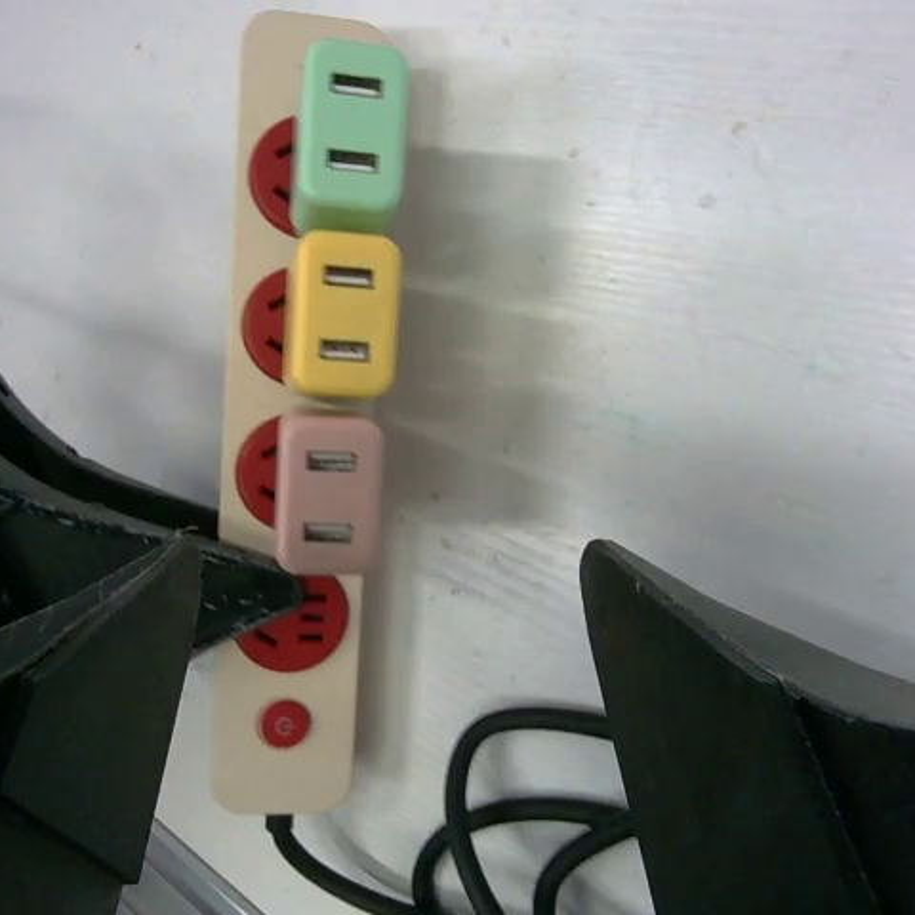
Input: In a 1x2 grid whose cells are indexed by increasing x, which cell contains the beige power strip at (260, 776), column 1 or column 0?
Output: Column 0.
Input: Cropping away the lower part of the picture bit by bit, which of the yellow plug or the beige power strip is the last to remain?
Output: The yellow plug.
